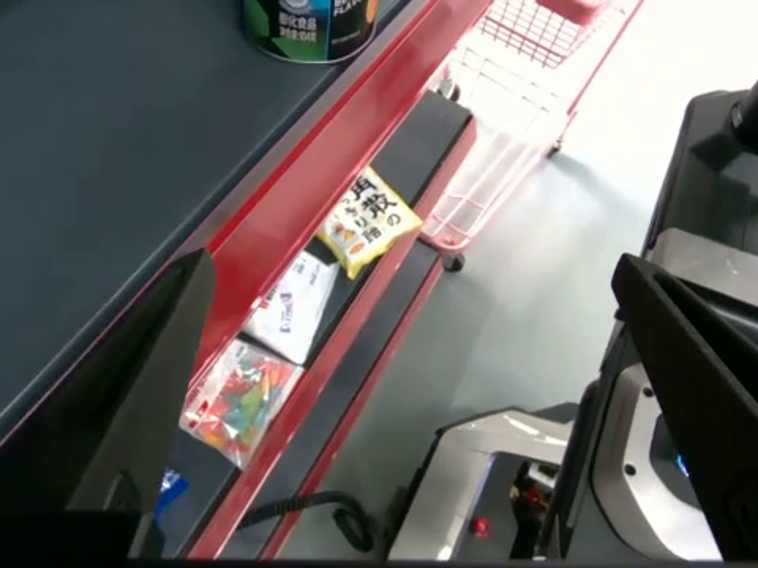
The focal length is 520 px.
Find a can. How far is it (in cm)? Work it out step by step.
Location: (307, 30)
Edge pixels: (247, 31), (373, 31)
Size in pixels = 373 - 247 = 126 px
True size ≈ 6.0 cm
Distance from the camera = focal length · true size / size in pixels = 520 · 6.0 / 126 = 24.8 cm
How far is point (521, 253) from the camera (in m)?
1.40
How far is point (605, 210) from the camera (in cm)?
151.4
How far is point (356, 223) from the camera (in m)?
0.69
